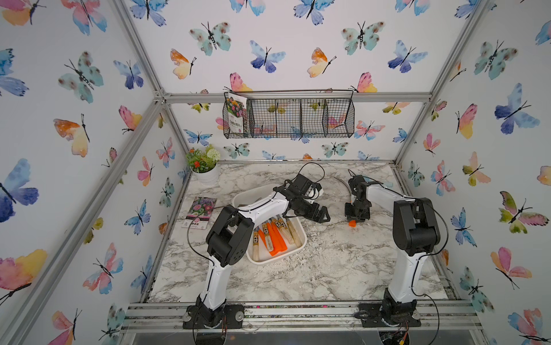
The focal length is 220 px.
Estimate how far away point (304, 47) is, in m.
0.827
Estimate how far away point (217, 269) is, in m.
0.564
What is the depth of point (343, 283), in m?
0.829
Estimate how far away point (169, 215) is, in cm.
105.2
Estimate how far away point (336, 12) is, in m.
0.743
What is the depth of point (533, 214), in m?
0.574
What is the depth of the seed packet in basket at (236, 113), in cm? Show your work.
Opposite edges: (236, 94), (236, 132)
True size ≈ 15.9 cm
Size in the image = 132 - 94 = 38 px
Depth = focal length × true size / size in the image = 220 × 15.9 / 38 = 92.1 cm
